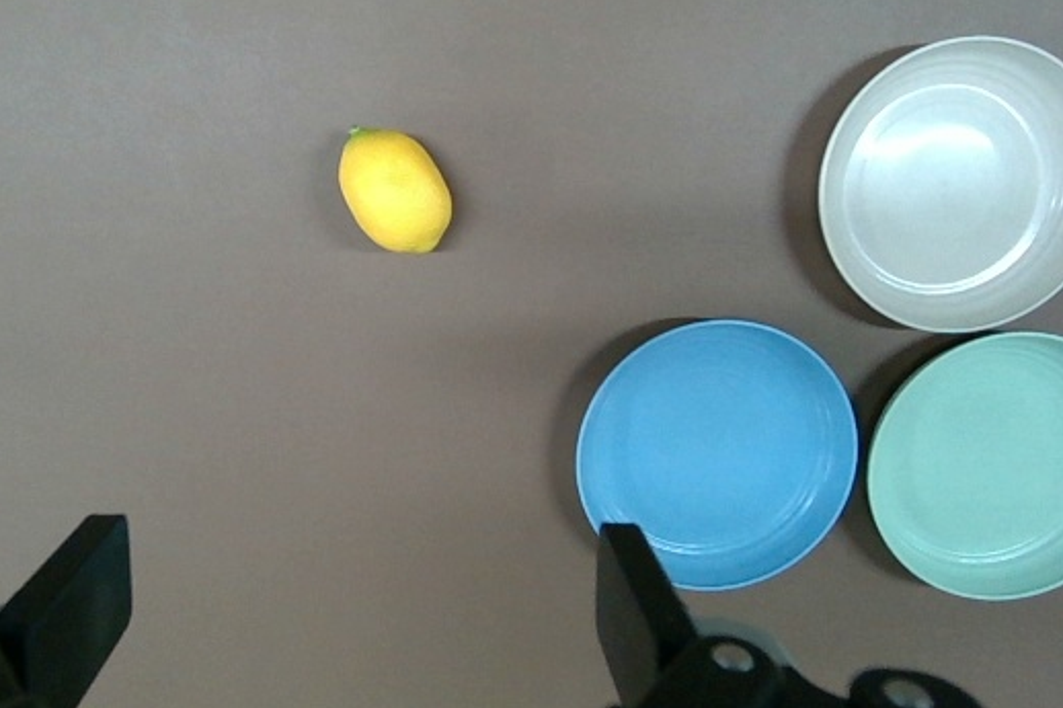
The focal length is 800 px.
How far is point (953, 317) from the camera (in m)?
0.546
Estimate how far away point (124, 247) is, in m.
0.554
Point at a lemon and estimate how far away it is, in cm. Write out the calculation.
Pixel: (395, 191)
Edge pixels: (363, 128), (426, 252)
Span in pixels = sqrt((426 - 363)**2 + (252 - 128)**2) = 139 px
Real span ~ 8.9 cm
Depth = focal length * real span / span in pixels = 800 * 8.9 / 139 = 51.2 cm
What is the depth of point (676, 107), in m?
0.541
